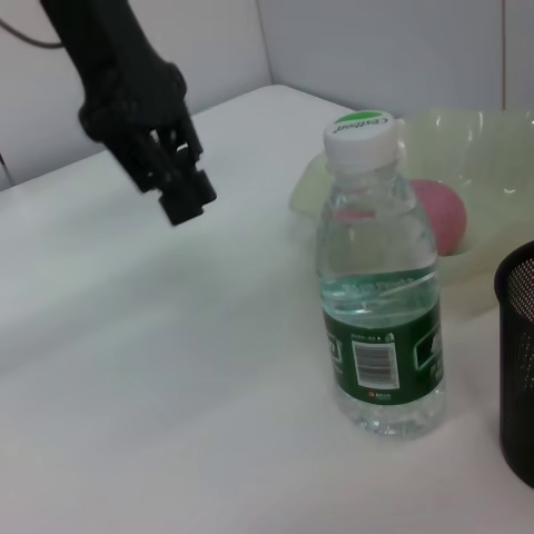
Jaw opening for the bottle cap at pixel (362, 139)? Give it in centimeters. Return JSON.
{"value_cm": 3.1}
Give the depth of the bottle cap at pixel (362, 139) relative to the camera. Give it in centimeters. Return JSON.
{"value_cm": 29.5}
